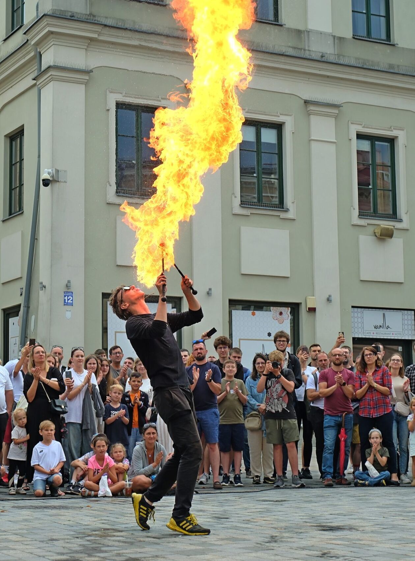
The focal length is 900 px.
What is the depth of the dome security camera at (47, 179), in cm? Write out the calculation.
Edge pixels: (47, 169), (47, 187)
Actual size ≈ 33.1 cm
Size in the image = 187 − 169 = 18 px
Depth = focal length × actual size ÷ size in the image = 900 × 33.1 ÷ 18 = 1655.0 cm
